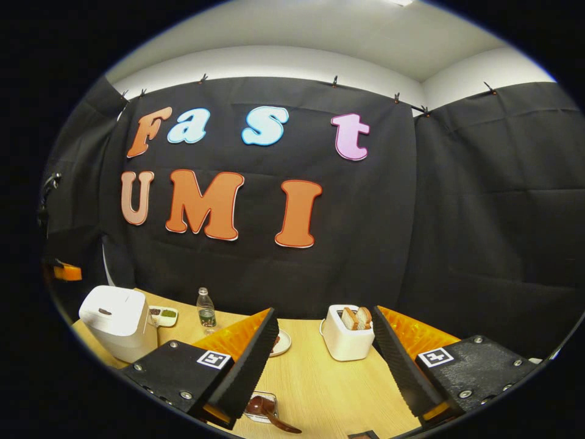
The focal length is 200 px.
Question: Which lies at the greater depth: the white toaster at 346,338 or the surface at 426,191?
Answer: The surface at 426,191.

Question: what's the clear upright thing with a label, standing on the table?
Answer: a plastic bottle

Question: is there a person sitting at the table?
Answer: No, nobody is sitting at the table.

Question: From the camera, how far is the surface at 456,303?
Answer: 18 inches.

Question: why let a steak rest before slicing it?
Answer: Resting helps it hold on to its juices, so less runs out when you cut it.

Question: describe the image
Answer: A fisheye view from a gripper with two orange and black fingers over a light wooden table with kitchen items, in front of a black curtain with colourful letters on it.

